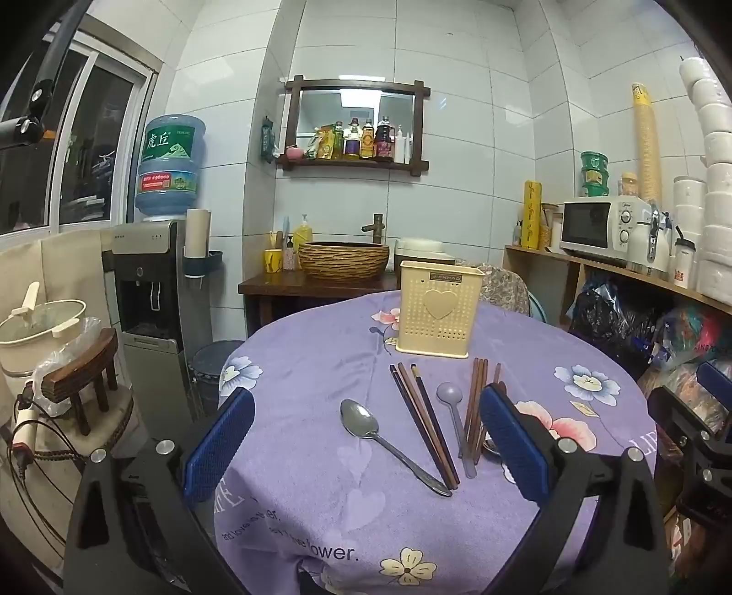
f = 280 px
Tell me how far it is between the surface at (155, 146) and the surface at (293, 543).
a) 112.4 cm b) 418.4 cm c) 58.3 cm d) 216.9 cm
a) 112.4 cm
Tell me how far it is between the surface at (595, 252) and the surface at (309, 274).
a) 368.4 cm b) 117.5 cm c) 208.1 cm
b) 117.5 cm
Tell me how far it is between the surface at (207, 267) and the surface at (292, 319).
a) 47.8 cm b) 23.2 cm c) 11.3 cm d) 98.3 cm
a) 47.8 cm
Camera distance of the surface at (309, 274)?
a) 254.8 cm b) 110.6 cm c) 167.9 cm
b) 110.6 cm
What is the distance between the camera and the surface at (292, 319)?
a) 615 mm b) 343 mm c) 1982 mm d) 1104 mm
a) 615 mm
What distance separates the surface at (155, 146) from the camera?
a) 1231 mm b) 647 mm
b) 647 mm
